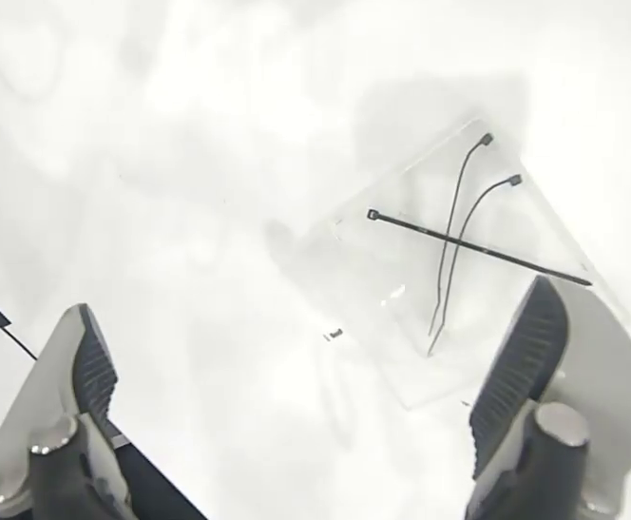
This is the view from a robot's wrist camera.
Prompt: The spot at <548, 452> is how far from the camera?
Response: 6.8 cm.

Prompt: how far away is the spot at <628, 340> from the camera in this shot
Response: 8.3 cm.

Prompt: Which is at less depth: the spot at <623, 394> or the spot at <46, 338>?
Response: The spot at <623, 394>.

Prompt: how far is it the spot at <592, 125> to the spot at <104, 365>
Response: 19.2 cm.

